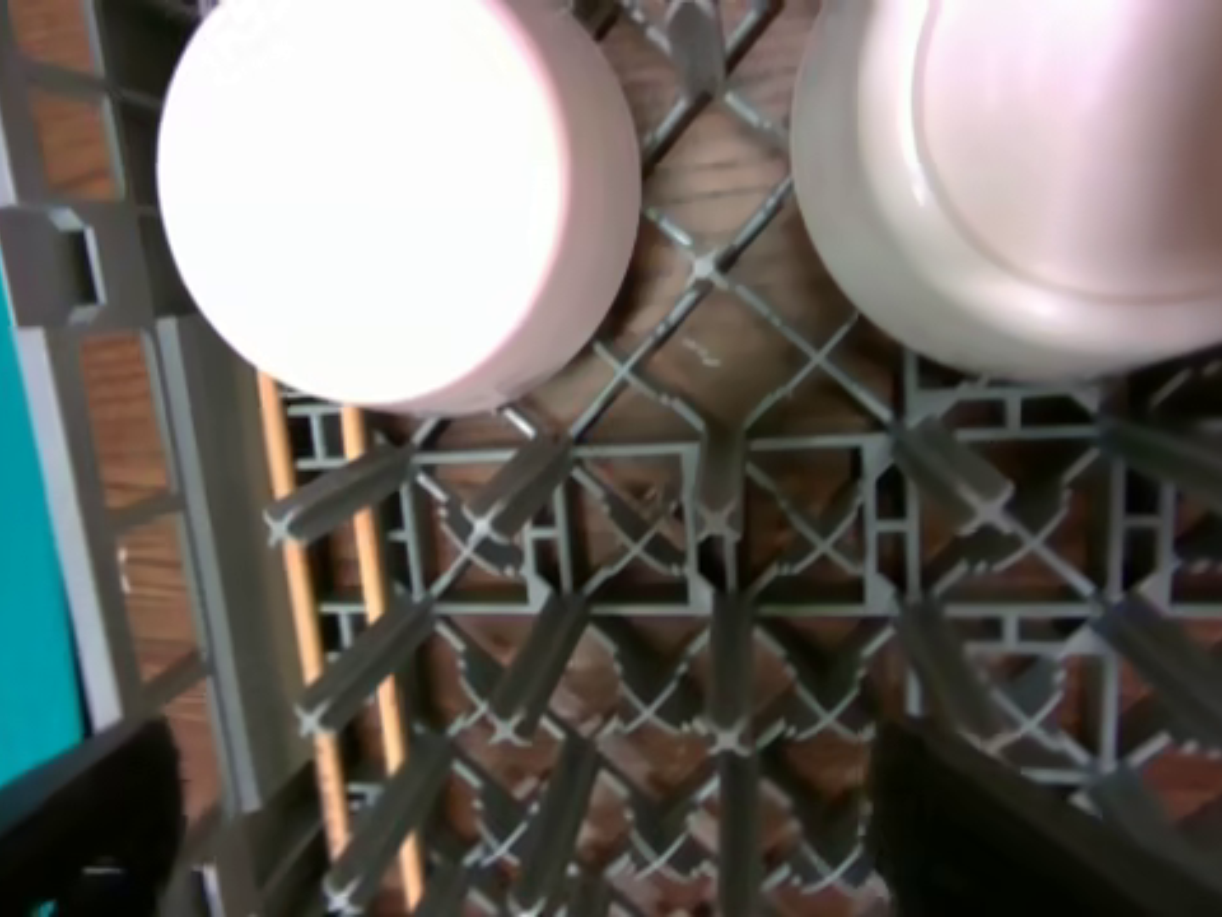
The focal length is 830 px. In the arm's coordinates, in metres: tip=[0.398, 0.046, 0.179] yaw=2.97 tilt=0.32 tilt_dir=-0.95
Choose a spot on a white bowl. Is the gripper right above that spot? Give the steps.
White bowl: at (395, 189)
Where the gripper would land: (652, 457)
Gap right in the image ≈ -0.050 m
Gap up in the image ≈ 0.073 m
Image right, in the arm's axes = (cos(yaw), sin(yaw)) = (cos(2.97), sin(2.97)) = (-0.985, 0.171)
Image up, in the arm's axes = (-sin(yaw), cos(yaw)) = (-0.171, -0.985)
Move = gap right × image right + gap up × image up = -0.050 × (-0.985, 0.171) + 0.073 × (-0.171, -0.985) = (0.037, -0.080) m
Goal = tip + move = (0.398, 0.046) + (0.037, -0.080) = (0.435, -0.034) m
Distance to move = √(0.037² + (-0.080)²) = 0.088 m
Lined up (within 0.02 m)? 0.088 ≥ 0.02, so no
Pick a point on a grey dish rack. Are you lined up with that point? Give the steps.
Grey dish rack: at (739, 485)
Where the gripper would land: (652, 457)
Gap right in the image ≈ 0.027 m
Gap up in the image ≈ -0.007 m
Image right, in the arm's axes = (cos(yaw), sin(yaw)) = (cos(2.97), sin(2.97)) = (-0.985, 0.171)
Image up, in the arm's axes = (-sin(yaw), cos(yaw)) = (-0.171, -0.985)
Move = gap right × image right + gap up × image up = 0.027 × (-0.985, 0.171) + (-0.007) × (-0.171, -0.985) = (-0.025, 0.012) m
Goal = tip + move = (0.398, 0.046) + (-0.025, 0.012) = (0.373, 0.058) m
Distance to move = √((-0.025)² + 0.012²) = 0.028 m
Lined up (within 0.02 m)? 0.028 ≥ 0.02, so no
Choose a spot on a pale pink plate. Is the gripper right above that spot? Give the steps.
Pale pink plate: at (1065, 166)
Where the gripper would land: (652, 457)
Gap right in the image ≈ 0.078 m
Gap up in the image ≈ 0.073 m
Image right, in the arm's axes = (cos(yaw), sin(yaw)) = (cos(2.97), sin(2.97)) = (-0.985, 0.171)
Image up, in the arm's axes = (-sin(yaw), cos(yaw)) = (-0.171, -0.985)
Move = gap right × image right + gap up × image up = 0.078 × (-0.985, 0.171) + 0.073 × (-0.171, -0.985) = (-0.089, -0.059) m
Goal = tip + move = (0.398, 0.046) + (-0.089, -0.059) = (0.309, -0.013) m
Distance to move = √((-0.089)² + (-0.059)²) = 0.107 m
Lined up (within 0.02 m)? 0.107 ≥ 0.02, so no
